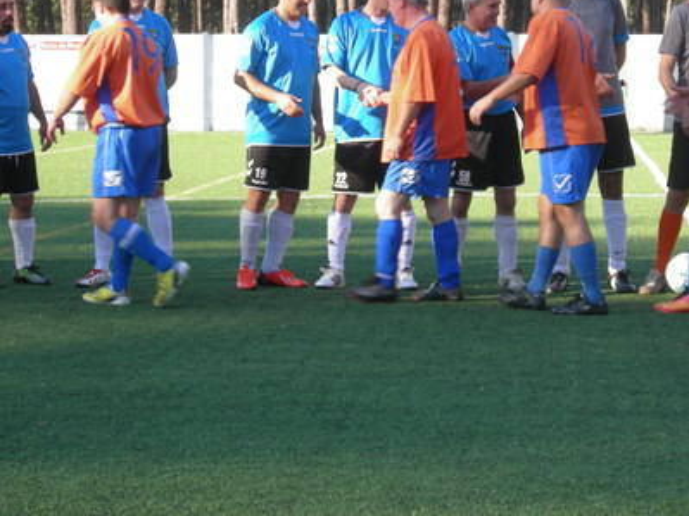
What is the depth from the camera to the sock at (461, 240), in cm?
1296.5
